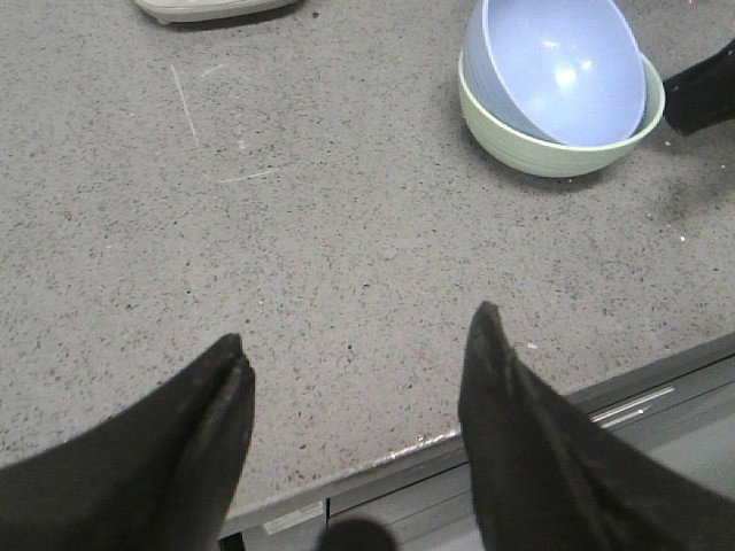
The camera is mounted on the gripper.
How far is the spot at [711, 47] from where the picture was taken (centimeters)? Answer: 48.9 cm.
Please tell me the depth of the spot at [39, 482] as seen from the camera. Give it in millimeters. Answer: 65 mm.
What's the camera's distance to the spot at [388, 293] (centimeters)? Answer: 33.7 cm.
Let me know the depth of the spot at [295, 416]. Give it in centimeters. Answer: 29.4 cm.
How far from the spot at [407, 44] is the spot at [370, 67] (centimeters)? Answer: 4.4 cm.
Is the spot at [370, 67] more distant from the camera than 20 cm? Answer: Yes.
